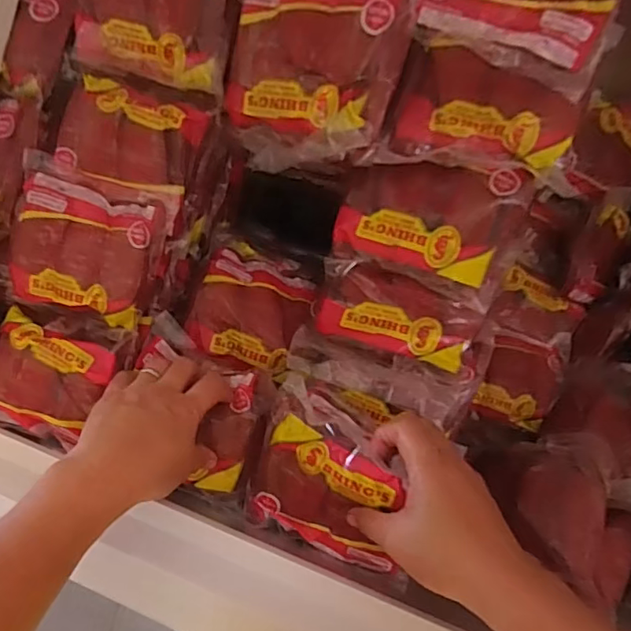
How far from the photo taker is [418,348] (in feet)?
1.461

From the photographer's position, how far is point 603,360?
0.605m

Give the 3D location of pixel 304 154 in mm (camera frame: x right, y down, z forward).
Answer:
(-13, -118, 441)

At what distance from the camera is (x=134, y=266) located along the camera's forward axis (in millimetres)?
417

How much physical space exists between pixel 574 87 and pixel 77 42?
370mm

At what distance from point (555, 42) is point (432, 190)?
117 mm

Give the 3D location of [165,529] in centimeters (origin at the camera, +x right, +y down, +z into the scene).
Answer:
(-11.3, 16.0, 37.6)

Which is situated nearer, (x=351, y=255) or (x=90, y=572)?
(x=90, y=572)

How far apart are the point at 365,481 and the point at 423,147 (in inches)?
9.83

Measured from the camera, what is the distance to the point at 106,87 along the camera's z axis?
0.448 m

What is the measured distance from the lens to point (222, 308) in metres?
0.470

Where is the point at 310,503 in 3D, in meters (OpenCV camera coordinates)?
(-0.006, 0.146, 0.406)

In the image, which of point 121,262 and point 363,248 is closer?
point 121,262

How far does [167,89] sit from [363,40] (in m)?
0.154

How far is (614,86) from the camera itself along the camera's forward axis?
0.675 m

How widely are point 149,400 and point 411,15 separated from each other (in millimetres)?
322

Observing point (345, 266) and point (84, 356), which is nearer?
point (84, 356)

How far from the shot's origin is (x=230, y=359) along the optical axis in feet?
1.552

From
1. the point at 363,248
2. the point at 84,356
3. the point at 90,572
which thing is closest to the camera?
the point at 90,572

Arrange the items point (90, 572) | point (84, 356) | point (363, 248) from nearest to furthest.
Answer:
point (90, 572) < point (84, 356) < point (363, 248)

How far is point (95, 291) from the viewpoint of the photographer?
0.422m

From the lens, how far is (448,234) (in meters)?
0.444

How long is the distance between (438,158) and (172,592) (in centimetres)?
37.5
